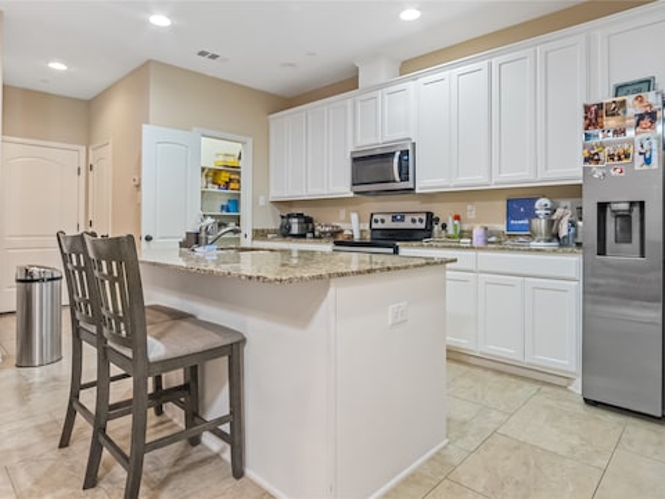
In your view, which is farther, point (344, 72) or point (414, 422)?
point (344, 72)

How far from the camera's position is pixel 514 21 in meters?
3.48

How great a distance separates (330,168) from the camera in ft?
15.6

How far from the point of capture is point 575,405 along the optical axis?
8.35 feet

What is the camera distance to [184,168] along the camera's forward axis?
454cm

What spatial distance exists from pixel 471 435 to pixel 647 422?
1029 mm

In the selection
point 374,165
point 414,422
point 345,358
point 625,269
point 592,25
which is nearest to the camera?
point 345,358

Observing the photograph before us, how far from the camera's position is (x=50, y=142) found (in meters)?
5.65

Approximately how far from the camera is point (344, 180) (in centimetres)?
462

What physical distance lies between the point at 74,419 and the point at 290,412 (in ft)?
4.01

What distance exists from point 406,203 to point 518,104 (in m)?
1.50

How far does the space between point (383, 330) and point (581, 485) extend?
1064 mm

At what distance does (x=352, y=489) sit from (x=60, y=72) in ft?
17.5

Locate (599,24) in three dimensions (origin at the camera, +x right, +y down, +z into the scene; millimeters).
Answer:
(1814, -1530, 2828)

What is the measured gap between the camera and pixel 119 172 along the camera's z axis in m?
5.02

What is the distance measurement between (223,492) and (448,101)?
329cm

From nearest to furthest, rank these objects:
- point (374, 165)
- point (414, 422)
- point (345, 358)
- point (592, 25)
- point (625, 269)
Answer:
point (345, 358) → point (414, 422) → point (625, 269) → point (592, 25) → point (374, 165)

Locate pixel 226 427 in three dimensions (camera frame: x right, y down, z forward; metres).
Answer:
(-0.49, 0.84, 2.05)

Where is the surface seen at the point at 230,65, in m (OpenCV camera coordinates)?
(-1.07, -1.95, 4.62)

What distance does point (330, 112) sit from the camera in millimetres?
4699

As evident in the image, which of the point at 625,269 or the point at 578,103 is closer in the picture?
the point at 625,269

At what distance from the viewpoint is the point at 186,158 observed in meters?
4.54
